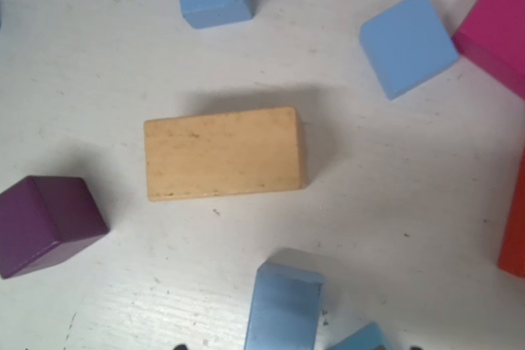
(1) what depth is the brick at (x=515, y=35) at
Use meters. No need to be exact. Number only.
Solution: 0.13
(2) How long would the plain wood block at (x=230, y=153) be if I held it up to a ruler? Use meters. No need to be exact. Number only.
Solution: 0.06
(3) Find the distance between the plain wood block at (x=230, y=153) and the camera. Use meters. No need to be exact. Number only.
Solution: 0.13
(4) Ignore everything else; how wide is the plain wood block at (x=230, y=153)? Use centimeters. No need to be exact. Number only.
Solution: 3
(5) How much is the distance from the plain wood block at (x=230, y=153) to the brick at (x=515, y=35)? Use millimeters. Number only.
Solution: 121
